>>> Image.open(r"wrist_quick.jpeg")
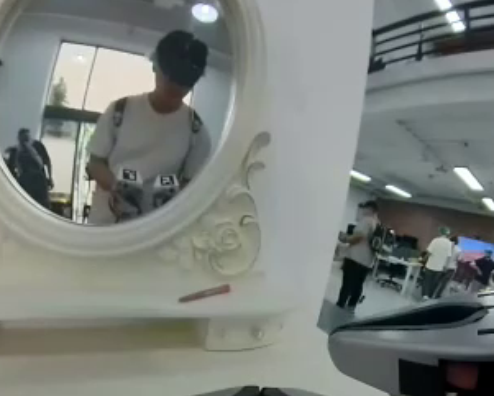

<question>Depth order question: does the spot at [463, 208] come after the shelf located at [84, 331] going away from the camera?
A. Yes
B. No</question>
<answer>A</answer>
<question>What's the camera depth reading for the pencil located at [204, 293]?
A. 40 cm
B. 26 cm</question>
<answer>A</answer>
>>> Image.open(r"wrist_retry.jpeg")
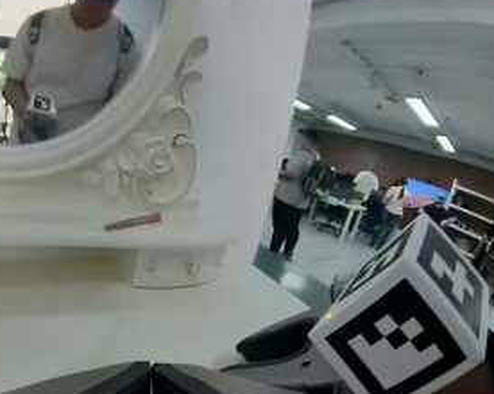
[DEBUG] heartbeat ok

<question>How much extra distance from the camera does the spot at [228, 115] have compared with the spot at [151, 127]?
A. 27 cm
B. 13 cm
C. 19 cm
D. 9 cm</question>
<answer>B</answer>
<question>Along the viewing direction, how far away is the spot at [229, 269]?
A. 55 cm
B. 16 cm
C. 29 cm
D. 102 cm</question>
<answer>A</answer>
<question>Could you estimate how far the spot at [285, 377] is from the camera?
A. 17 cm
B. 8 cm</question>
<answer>A</answer>
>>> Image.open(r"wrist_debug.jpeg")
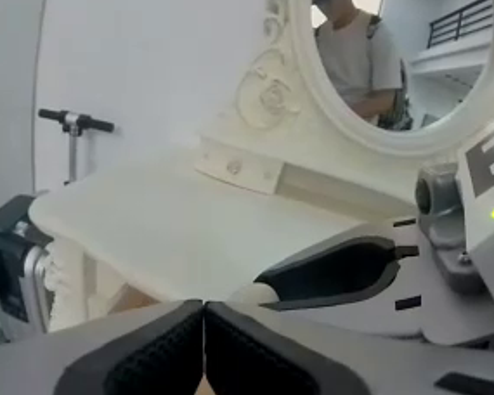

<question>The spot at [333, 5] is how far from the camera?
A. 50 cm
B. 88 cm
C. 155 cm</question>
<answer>A</answer>
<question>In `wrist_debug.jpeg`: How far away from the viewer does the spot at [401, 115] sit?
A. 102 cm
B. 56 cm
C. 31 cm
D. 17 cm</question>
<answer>B</answer>
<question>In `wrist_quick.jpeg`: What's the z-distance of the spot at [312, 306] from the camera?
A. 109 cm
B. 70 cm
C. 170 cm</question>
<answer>B</answer>
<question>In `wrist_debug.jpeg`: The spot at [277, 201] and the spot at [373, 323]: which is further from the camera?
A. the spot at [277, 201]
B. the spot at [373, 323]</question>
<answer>A</answer>
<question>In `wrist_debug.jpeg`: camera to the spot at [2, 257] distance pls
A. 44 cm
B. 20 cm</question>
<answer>A</answer>
